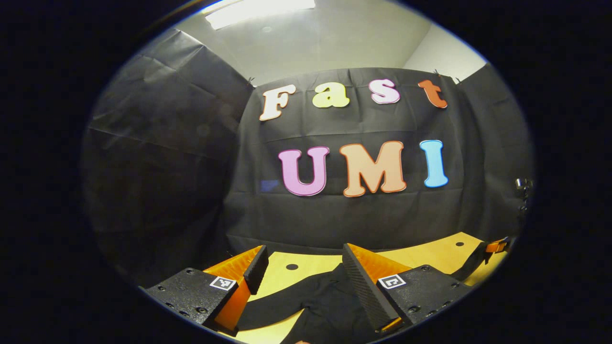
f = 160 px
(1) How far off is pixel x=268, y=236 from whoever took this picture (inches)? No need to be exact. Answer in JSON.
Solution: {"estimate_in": 33}
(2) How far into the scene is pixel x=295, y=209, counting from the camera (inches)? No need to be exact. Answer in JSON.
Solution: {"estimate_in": 32}
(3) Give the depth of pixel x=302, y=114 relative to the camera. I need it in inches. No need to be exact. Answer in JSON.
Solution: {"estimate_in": 34}
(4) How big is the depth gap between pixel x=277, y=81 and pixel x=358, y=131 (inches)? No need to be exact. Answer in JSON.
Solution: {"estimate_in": 9}
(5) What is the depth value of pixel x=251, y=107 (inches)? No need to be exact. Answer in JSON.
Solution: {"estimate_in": 39}
